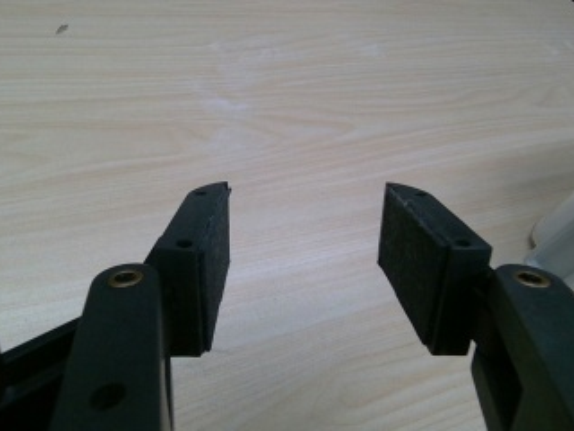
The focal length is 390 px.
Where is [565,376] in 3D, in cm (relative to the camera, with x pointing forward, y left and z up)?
(5.1, -3.7, -2.1)

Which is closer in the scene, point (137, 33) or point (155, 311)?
point (155, 311)

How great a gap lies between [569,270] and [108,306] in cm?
21.1

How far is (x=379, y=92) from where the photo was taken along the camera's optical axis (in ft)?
1.06

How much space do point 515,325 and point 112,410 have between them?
6.1 cm

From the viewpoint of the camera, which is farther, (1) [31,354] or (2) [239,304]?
(2) [239,304]

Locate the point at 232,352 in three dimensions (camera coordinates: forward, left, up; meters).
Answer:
(0.169, 0.024, -0.060)

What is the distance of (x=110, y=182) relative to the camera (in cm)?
21.3

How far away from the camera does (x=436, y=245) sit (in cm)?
8.2

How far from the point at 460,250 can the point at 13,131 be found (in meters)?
0.25

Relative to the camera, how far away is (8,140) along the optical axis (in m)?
0.22

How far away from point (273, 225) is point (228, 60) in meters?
0.17

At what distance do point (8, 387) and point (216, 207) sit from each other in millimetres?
53

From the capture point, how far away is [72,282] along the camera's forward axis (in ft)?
0.57

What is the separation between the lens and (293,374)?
16.8 cm

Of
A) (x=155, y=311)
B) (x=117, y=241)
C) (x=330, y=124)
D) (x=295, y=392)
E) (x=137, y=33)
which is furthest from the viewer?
(x=137, y=33)

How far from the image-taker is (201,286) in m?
0.08

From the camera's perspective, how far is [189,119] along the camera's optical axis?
258 millimetres

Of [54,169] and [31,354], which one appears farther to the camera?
[54,169]

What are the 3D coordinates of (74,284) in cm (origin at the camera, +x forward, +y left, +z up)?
(17.4, 9.6, -3.1)

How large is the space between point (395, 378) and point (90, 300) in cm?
15.0

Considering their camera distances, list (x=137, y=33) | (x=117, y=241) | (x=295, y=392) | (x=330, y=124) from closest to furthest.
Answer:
(x=295, y=392), (x=117, y=241), (x=330, y=124), (x=137, y=33)

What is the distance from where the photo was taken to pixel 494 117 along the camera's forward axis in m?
0.33
